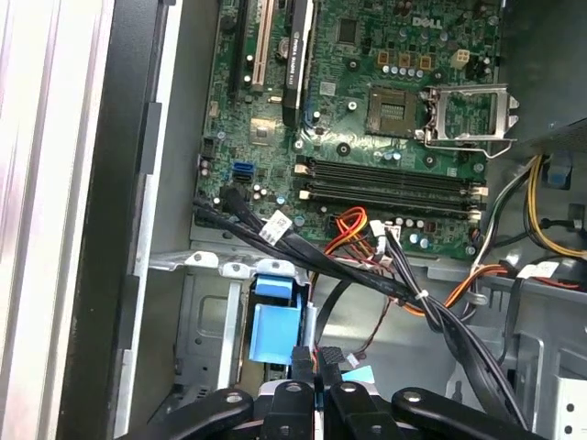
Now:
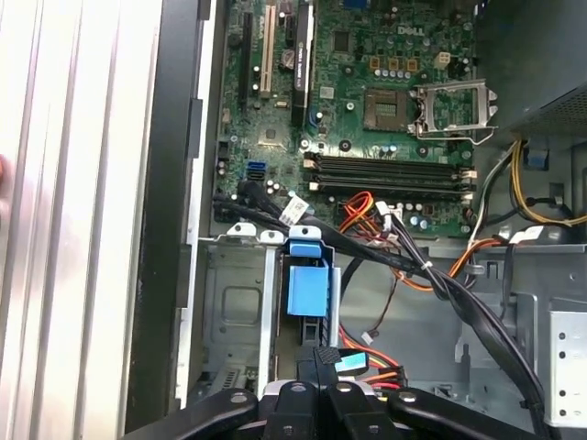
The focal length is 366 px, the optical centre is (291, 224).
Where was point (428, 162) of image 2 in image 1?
[435, 174]
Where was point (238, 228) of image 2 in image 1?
[198, 258]
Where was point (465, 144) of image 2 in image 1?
[478, 156]
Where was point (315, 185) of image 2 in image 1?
[306, 194]
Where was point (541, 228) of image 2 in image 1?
[555, 266]
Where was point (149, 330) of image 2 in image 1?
[82, 375]
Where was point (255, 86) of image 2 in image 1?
[247, 78]
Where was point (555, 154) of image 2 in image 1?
[578, 171]
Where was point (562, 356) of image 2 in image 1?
[568, 430]
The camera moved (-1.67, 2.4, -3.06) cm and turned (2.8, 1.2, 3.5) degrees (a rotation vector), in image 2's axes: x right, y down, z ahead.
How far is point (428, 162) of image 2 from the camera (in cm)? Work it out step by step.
Match in image 1: (435, 174)
Lens distortion: small
With the camera's turn undone = (435, 174) rotated by (-2.8, -1.2, -3.5) degrees = (423, 184)
Shift in y = 184 - 162 = 22 px
Pixels from centre = 184 - 224 = -40 px
Depth = (focal length · move down - pixels from centre · move ahead) / shift = (366 · 2.4 - (-40) · (-3.06)) / 22 = (878.4 - 122.4) / 22 = 756 / 22 = 34.4 cm
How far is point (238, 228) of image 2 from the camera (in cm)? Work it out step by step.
Match in image 1: (198, 258)
Lens distortion: small
With the camera's turn undone = (198, 258) rotated by (-2.8, -1.2, -3.5) degrees = (192, 282)
Shift in y = 282 - 228 = 54 px
Pixels from centre = 282 - 224 = 58 px
Depth = (focal length · move down - pixels from centre · move ahead) / shift = (366 · 2.4 - 58 · (-3.06)) / 54 = (878.4 - (-177.48)) / 54 = 1055.88 / 54 = 19.6 cm
